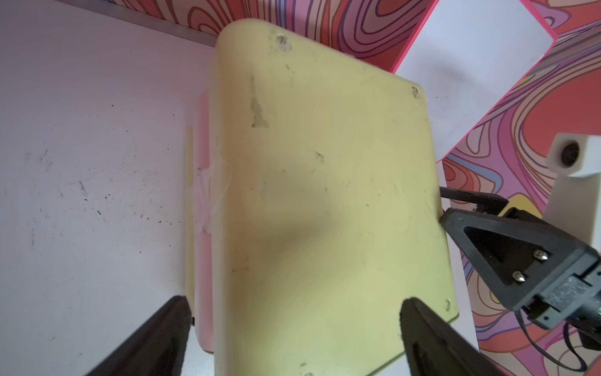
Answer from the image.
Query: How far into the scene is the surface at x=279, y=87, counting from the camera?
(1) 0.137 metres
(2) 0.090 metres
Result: (1) 0.137 metres
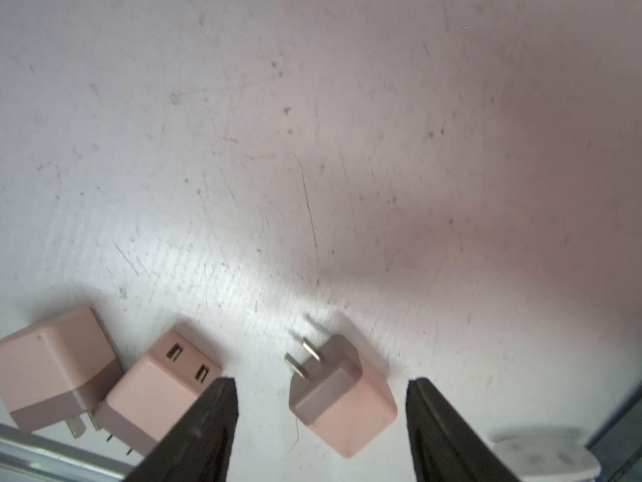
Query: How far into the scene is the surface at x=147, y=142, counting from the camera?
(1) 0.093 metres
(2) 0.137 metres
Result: (2) 0.137 metres
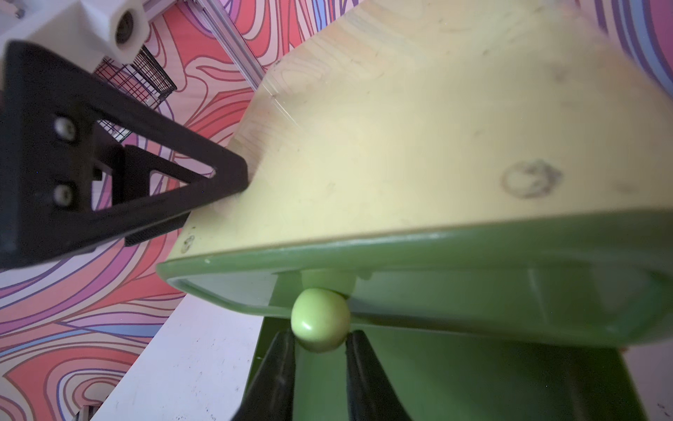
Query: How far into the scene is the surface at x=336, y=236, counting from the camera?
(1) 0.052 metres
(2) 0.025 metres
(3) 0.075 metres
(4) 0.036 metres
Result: (3) 0.075 metres
